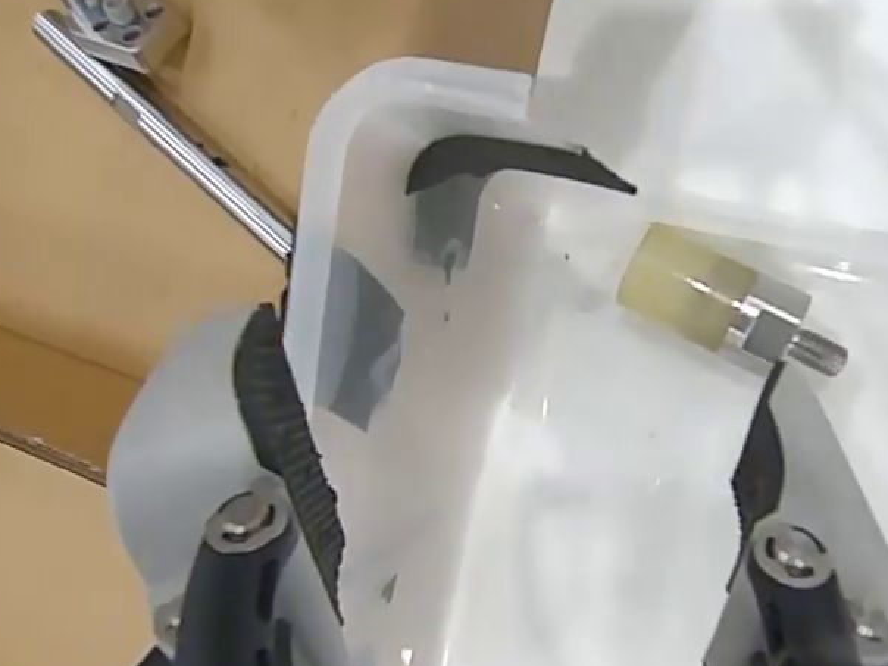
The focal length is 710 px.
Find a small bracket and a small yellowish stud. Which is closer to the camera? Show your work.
Small bracket: pixel (125, 21), depth ~ 23.8 cm
Small yellowish stud: pixel (724, 303), depth ~ 18.0 cm
Depths: 18.0 < 23.8
Closer to the camera: small yellowish stud
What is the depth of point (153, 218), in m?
0.26
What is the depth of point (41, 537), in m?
0.31
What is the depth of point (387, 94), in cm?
12.5
